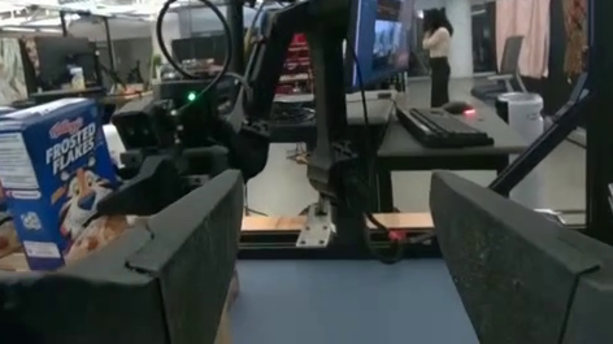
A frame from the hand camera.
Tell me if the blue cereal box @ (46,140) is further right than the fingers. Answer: no
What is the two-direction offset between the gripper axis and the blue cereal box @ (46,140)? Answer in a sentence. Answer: To center the blue cereal box @ (46,140) on the tool axis, the gripper moves 20.0 cm to the left and 6.9 cm down.
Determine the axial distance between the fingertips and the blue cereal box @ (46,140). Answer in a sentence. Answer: Along the gripper's pointing direction, the blue cereal box @ (46,140) lies ahead of the fingertips by 18.9 cm.
